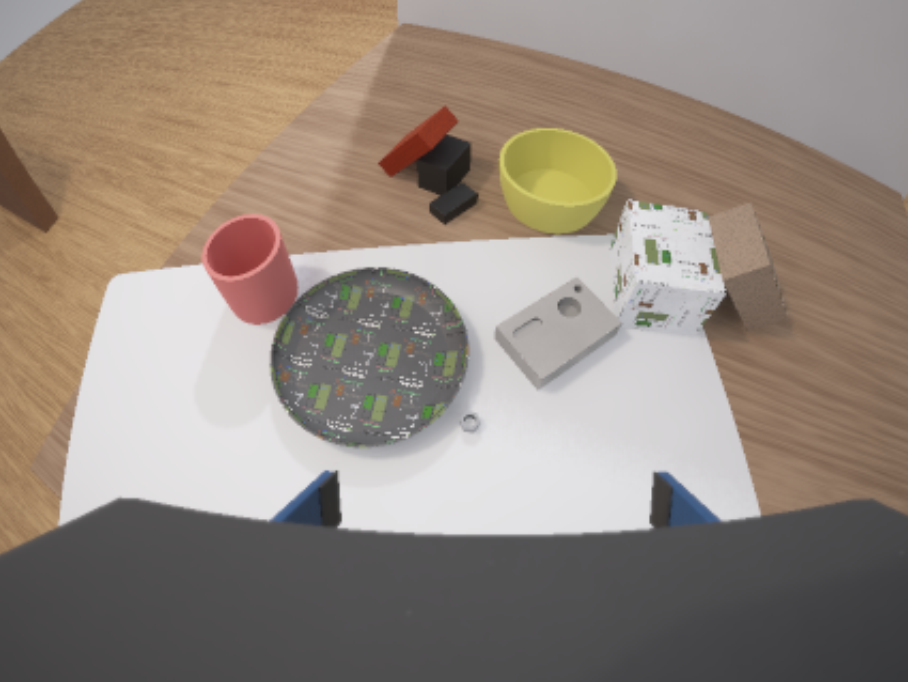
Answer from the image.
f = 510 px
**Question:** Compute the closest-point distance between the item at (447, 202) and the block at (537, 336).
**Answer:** 14.6 centimetres

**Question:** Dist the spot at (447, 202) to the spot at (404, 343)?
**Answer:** 17.5 centimetres

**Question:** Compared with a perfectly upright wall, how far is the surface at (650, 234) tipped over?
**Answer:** 90°

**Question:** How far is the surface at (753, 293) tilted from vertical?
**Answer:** 0°

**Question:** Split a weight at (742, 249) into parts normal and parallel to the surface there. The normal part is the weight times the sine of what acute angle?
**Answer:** 49°

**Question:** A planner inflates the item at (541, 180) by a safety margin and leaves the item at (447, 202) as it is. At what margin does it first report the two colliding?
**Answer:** 2.7 centimetres

